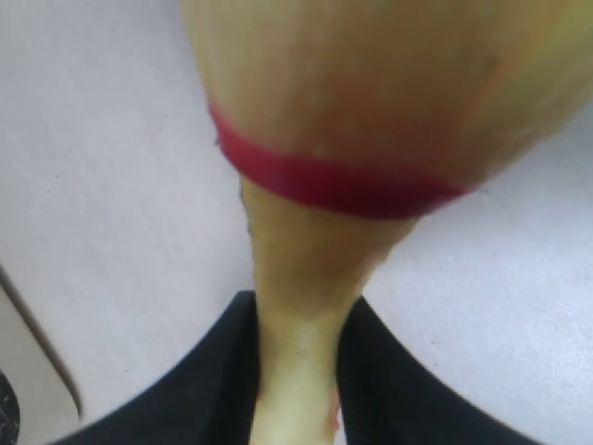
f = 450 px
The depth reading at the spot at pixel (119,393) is 0.224 meters.
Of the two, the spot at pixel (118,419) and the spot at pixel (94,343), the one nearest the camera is the spot at pixel (118,419).
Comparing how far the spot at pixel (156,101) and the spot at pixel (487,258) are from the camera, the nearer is the spot at pixel (487,258).
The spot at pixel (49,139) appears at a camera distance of 0.168 meters.
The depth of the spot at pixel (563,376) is 0.129 meters.
